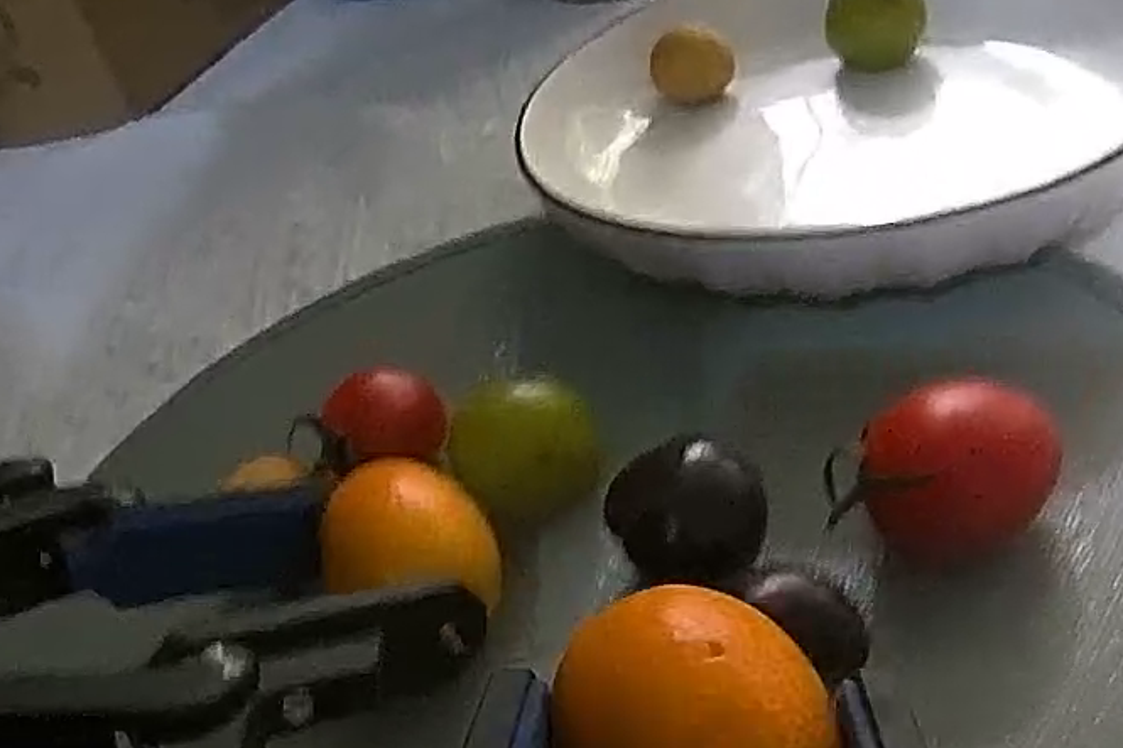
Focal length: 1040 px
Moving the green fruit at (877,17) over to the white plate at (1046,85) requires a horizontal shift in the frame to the right.
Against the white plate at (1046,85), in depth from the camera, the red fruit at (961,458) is closer.
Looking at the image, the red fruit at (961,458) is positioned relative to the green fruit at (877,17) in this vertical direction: down.
